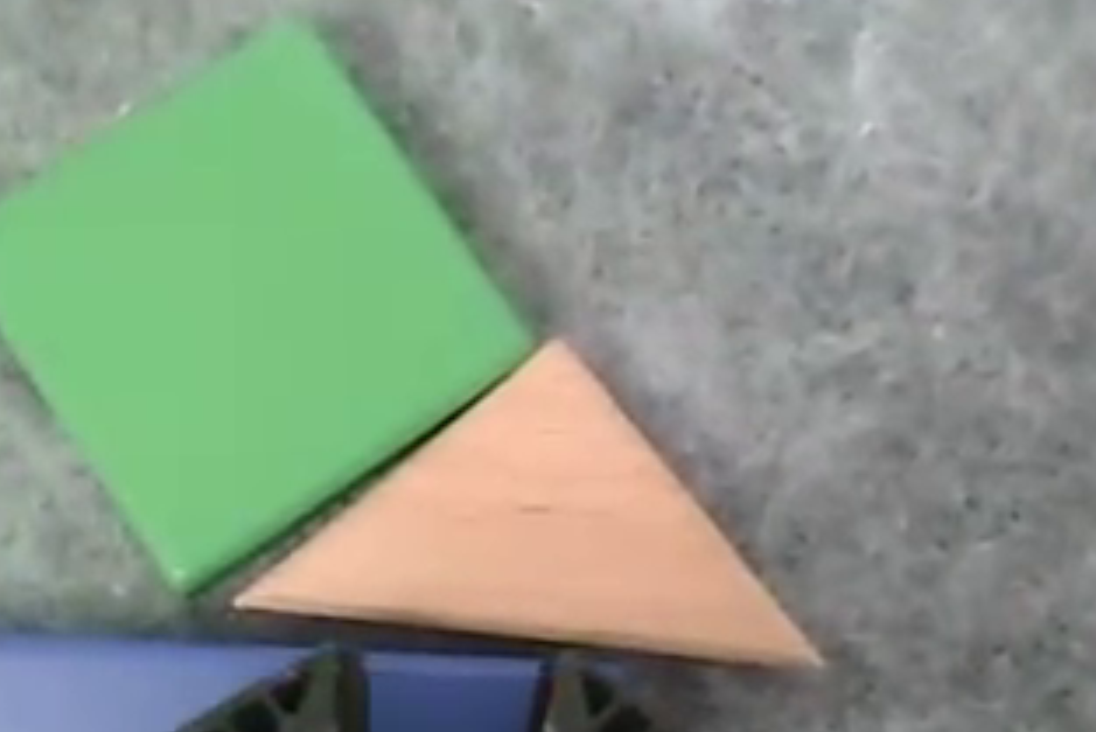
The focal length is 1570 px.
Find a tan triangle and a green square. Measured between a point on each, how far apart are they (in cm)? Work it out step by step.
Tan triangle: pixel (544, 530), depth ≈ 13.0 cm
Green square: pixel (236, 295), depth ≈ 13.1 cm
Offset in the image plane ≈ 3.2 cm
Depth offset = 13.1 - 13.0 = 0.1 cm
Distance = √(offset in the image plane² + depth offset²) = √(3.2² + 0.1²) = 3.2 cm
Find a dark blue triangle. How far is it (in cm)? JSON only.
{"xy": [36, 716], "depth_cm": 12.7}
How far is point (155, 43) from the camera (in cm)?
14.1
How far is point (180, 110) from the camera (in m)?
0.13
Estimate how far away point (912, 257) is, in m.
0.14
